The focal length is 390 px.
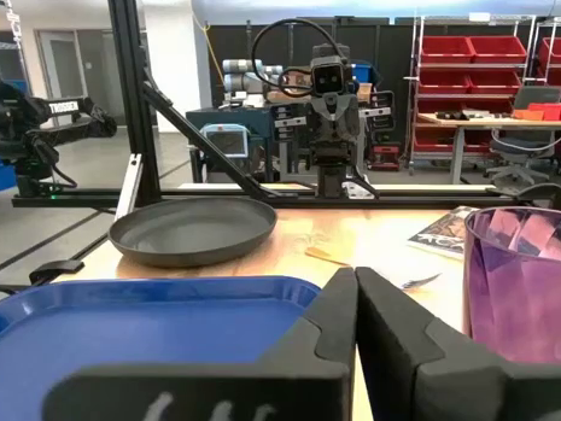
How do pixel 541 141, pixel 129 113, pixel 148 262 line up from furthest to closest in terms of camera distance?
pixel 541 141 > pixel 129 113 > pixel 148 262

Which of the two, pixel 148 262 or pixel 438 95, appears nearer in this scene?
pixel 148 262

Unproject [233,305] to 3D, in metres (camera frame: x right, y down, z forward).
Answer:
(-0.051, 0.105, 0.436)

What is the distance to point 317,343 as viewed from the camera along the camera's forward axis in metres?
0.064

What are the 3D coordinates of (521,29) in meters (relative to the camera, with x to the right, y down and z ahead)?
(2.531, -1.901, 3.909)

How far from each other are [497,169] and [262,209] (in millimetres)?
4239

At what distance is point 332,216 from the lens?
0.701 metres

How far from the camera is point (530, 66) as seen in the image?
12.753 feet

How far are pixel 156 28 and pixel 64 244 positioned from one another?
118.78 inches

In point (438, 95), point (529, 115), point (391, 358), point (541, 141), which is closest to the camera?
point (391, 358)

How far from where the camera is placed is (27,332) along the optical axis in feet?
1.337

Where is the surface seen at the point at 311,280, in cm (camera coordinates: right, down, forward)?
(4.0, 8.7, 48.5)

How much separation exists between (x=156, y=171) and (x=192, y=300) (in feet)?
1.337

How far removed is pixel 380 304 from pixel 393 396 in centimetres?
1.8

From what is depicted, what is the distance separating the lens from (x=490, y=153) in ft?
13.861

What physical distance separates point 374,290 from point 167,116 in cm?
70.4

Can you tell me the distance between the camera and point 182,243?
1.976 feet

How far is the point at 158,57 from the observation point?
4872 millimetres

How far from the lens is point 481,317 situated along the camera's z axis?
0.212 m

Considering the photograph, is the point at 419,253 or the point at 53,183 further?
the point at 53,183

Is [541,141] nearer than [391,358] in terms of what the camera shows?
No

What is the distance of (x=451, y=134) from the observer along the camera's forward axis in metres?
4.155

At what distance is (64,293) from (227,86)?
8.255 ft
